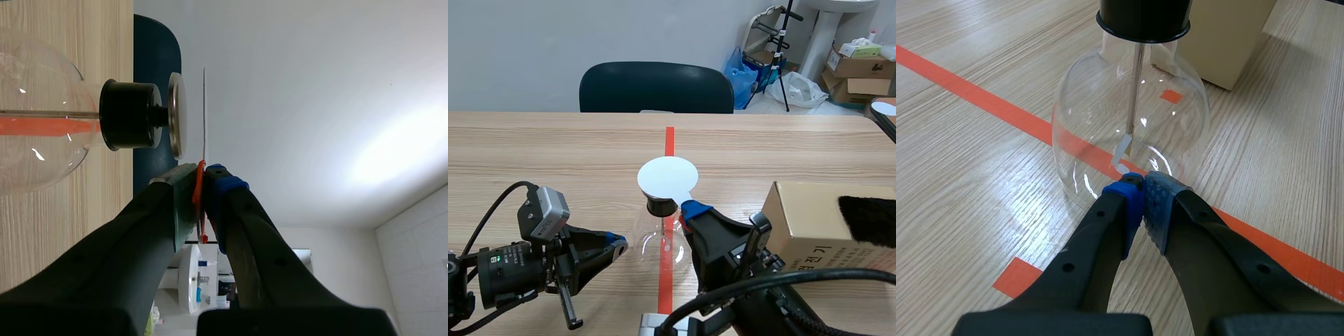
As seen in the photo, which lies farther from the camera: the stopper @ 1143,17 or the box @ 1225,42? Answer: Of the stopper @ 1143,17 and the box @ 1225,42, the more distant from the viewpoint is the box.
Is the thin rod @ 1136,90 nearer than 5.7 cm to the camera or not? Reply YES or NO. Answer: NO
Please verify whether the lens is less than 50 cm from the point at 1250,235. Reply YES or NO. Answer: YES
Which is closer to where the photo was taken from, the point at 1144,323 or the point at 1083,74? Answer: When the point at 1144,323 and the point at 1083,74 are compared by distance to the camera, the closer is the point at 1144,323.
